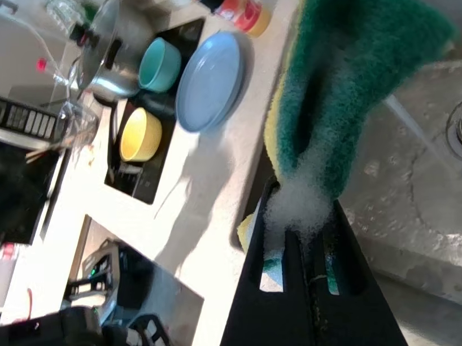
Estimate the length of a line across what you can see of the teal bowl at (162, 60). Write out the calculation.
Real span ≈ 11.2 cm
Opposite edges: (148, 90), (171, 44)
Span in the image = √((171 − 148)² + (90 − 44)²) = 51 px
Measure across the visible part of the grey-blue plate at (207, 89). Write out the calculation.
Real span ≈ 19.8 cm
Opposite edges: (193, 131), (228, 32)
Span in the image = √((228 − 193)² + (131 − 32)²) = 105 px
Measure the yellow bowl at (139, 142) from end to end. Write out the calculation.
Real span ≈ 11.1 cm
Opposite edges: (134, 161), (148, 112)
Span in the image = √((148 − 134)² + (161 − 112)²) = 51 px
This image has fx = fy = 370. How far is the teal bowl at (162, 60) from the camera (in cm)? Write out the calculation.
Depth = focal length × real span ÷ span in the image = 370 × 11.2 ÷ 51 = 81.3 cm
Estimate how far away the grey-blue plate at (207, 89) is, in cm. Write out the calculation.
Depth = focal length × real span ÷ span in the image = 370 × 19.8 ÷ 105 = 69.8 cm
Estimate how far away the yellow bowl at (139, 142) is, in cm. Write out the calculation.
Depth = focal length × real span ÷ span in the image = 370 × 11.1 ÷ 51 = 80.5 cm
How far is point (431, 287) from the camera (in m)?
0.56
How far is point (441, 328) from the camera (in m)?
0.38
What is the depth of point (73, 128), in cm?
122.4
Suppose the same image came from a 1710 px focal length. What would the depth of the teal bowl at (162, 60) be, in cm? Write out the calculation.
Depth = focal length × real span ÷ span in the image = 1710 × 11.2 ÷ 51 = 375.5 cm
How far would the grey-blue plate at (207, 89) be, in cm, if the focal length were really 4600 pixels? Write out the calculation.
Depth = focal length × real span ÷ span in the image = 4600 × 19.8 ÷ 105 = 867.4 cm
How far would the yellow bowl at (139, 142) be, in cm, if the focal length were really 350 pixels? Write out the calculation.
Depth = focal length × real span ÷ span in the image = 350 × 11.1 ÷ 51 = 76.2 cm
